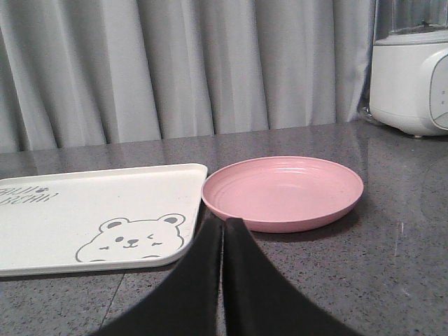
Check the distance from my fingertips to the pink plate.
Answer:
The fingertips are 347 millimeters from the pink plate.
